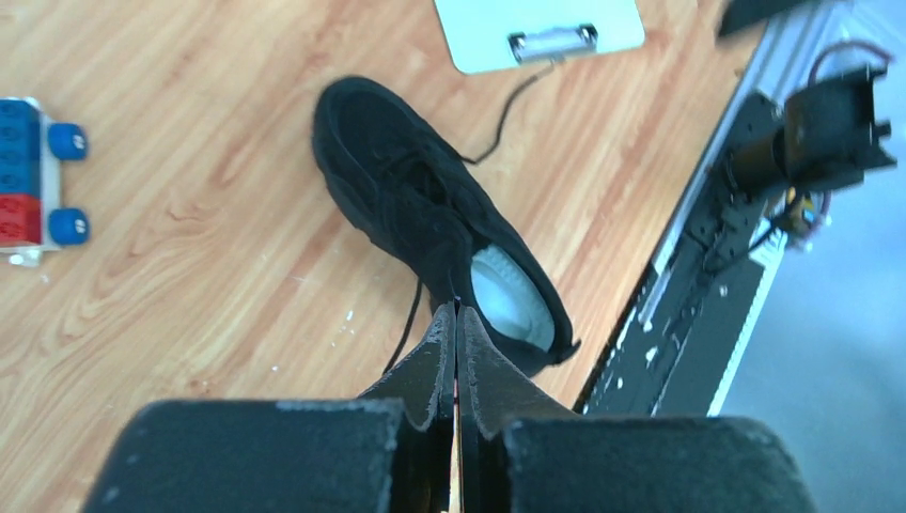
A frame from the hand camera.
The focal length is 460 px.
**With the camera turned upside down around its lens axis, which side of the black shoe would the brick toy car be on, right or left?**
right

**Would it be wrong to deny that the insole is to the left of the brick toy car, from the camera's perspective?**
no

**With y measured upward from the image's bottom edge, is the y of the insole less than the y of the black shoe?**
yes

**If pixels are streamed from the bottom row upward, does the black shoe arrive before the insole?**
no

